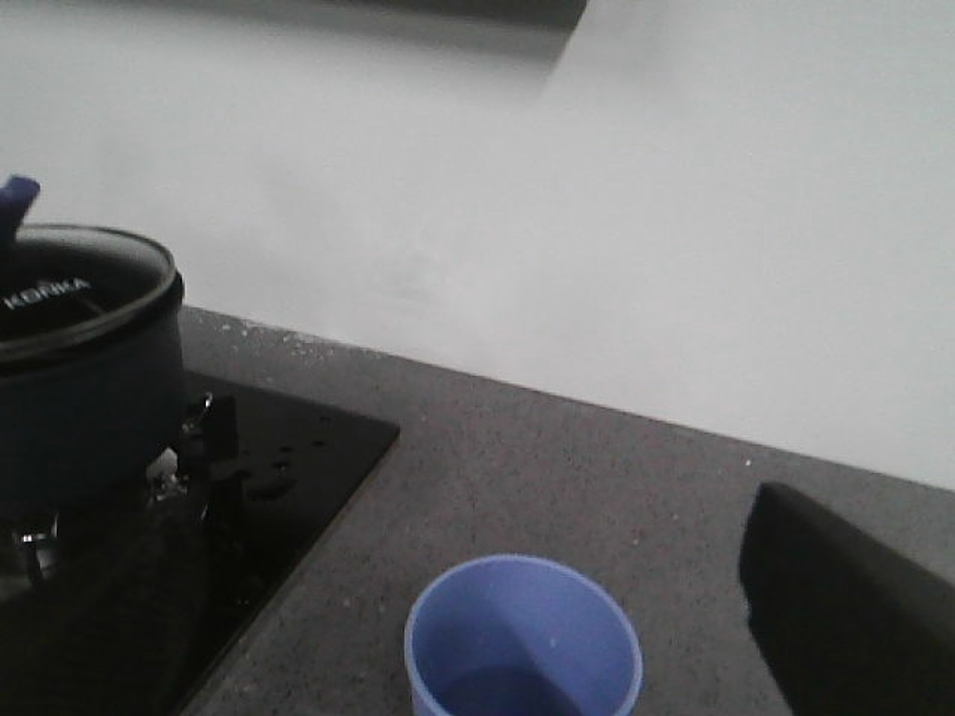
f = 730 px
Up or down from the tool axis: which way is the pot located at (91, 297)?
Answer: Down.
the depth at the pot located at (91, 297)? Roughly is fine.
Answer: 353 mm.
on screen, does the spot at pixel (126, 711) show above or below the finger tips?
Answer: Below.
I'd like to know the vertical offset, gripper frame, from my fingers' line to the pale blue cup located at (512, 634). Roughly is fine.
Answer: Down by 146 mm.
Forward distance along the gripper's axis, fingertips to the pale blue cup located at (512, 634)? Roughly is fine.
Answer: 140 mm.
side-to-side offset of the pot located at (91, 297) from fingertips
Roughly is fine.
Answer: Left by 185 mm.
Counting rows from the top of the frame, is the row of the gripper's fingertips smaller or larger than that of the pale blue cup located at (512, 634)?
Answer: Smaller.
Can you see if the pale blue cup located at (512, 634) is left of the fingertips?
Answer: No.
